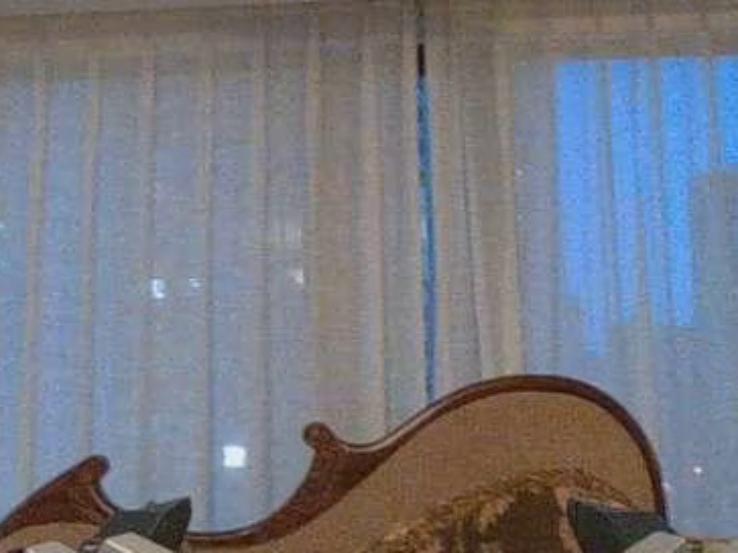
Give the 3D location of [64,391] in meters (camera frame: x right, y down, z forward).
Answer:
(-1.029, 0.388, 2.627)

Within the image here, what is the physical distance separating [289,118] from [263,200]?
0.962 ft

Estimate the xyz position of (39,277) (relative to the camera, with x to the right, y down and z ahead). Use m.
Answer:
(-1.128, 0.004, 2.687)

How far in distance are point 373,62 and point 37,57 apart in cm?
117.8

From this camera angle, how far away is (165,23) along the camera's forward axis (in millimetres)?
2802

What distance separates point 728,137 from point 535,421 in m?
1.412

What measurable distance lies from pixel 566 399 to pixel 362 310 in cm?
89.6

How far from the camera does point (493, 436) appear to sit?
73.61 inches

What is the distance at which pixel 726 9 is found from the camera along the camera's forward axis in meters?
2.792

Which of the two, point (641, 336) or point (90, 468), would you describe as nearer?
point (90, 468)

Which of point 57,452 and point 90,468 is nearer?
point 90,468

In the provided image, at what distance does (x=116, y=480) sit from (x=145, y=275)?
69.5cm

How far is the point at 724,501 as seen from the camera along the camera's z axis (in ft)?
8.100

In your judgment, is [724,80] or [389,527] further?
[724,80]

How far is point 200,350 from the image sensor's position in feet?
8.702

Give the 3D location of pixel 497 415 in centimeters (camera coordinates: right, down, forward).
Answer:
(30.5, 33.4, 189.4)

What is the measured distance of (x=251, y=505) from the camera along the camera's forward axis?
256.2 centimetres

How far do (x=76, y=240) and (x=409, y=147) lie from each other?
118.1 centimetres

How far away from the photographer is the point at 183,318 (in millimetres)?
2669

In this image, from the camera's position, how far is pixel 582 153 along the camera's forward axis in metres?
2.729

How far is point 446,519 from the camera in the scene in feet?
5.387
